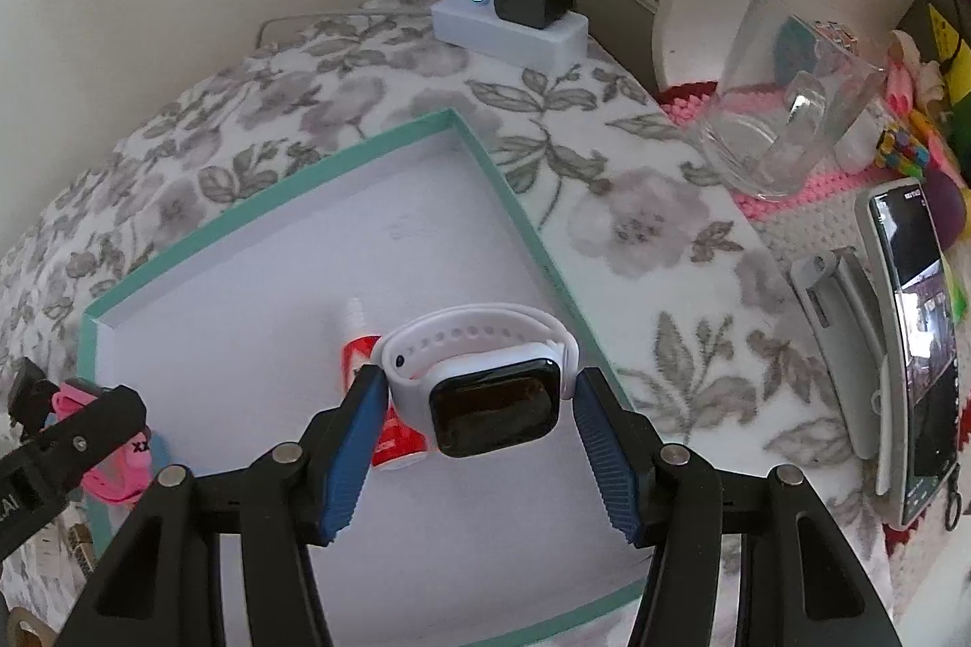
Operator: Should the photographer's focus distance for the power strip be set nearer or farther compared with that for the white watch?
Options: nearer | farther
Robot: farther
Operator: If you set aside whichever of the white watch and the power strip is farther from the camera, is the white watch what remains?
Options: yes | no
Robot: yes
